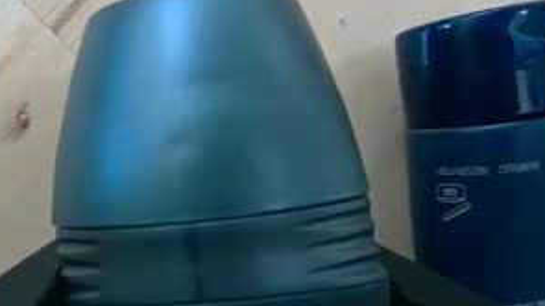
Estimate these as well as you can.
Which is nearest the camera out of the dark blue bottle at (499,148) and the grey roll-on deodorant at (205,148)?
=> That's the grey roll-on deodorant.
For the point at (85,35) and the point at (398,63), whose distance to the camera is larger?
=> The point at (398,63) is further.
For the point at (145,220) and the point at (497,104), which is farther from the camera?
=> It would be the point at (497,104).
